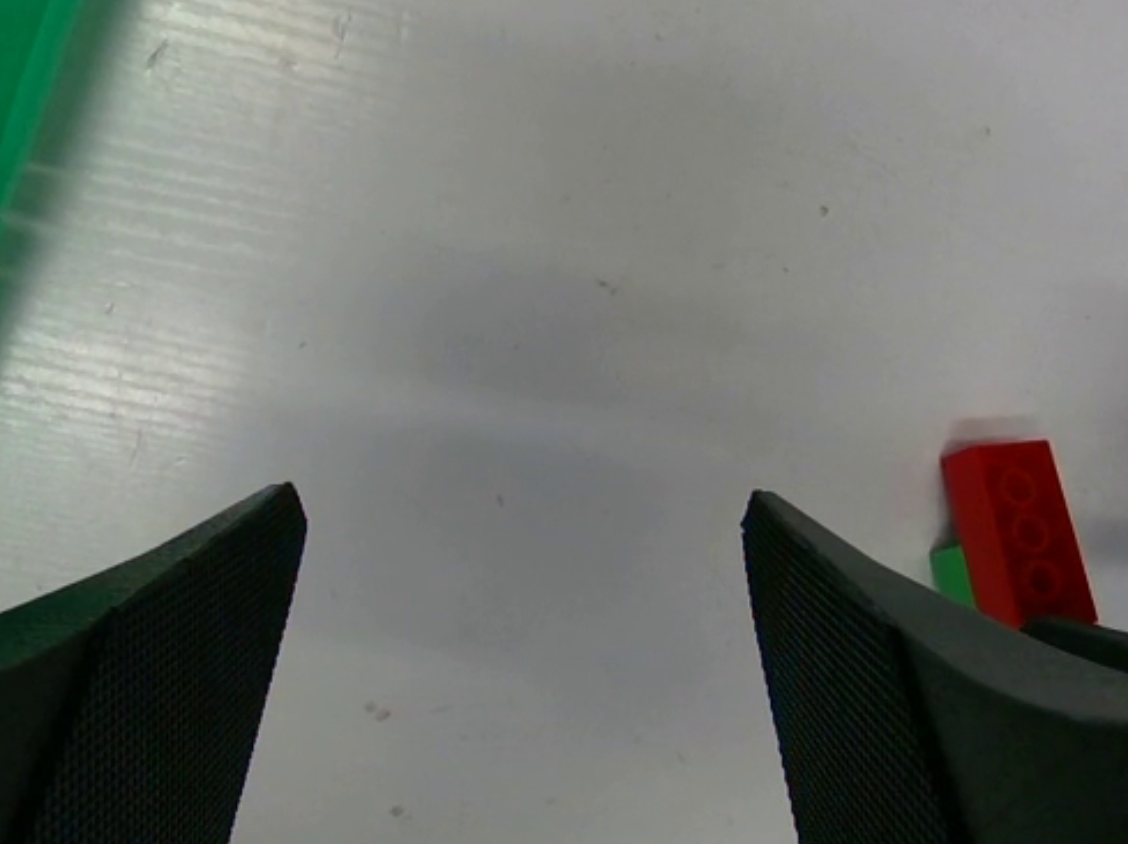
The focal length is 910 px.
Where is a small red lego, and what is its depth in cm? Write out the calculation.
Position in the image: (1006, 503)
Edges: (964, 553), (1070, 523)
Size in the image = √((1070 − 964)² + (553 − 523)²) = 110 px
Physical size ≈ 3.5 cm
Depth = focal length × physical size ÷ size in the image = 910 × 3.5 ÷ 110 = 29.0 cm
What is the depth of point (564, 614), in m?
0.308
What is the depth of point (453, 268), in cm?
27.2
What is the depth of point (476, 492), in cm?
29.1
